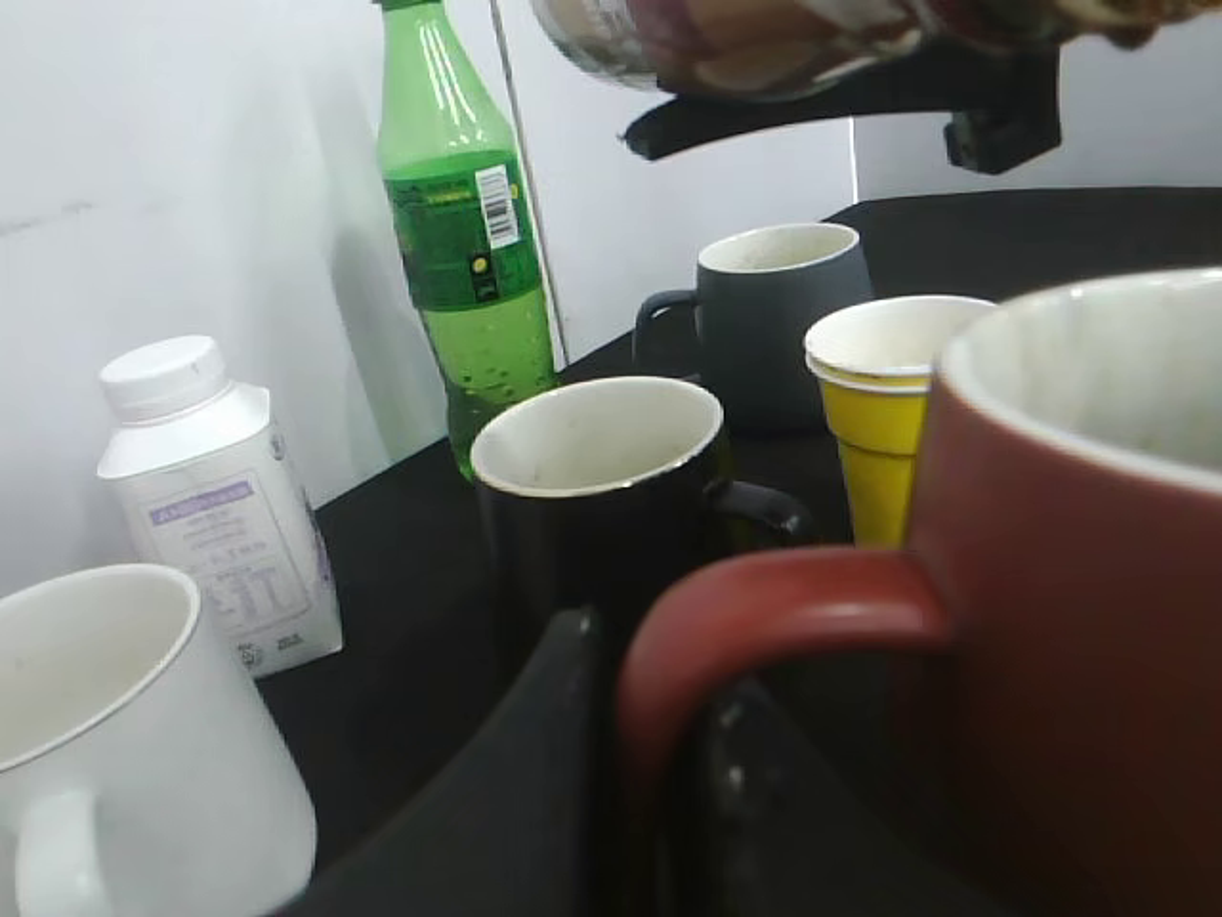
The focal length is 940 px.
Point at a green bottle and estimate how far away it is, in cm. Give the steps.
Pixel: (461, 230)
Edges: (400, 246), (530, 216)
Size in the image = √((530 − 400)² + (246 − 216)²) = 133 px
True size ≈ 5.8 cm
Distance from the camera = focal length × true size ÷ size in the image = 940 × 5.8 ÷ 133 = 41.0 cm
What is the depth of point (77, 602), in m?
0.26
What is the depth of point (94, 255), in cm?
38.4
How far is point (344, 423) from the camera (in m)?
0.48
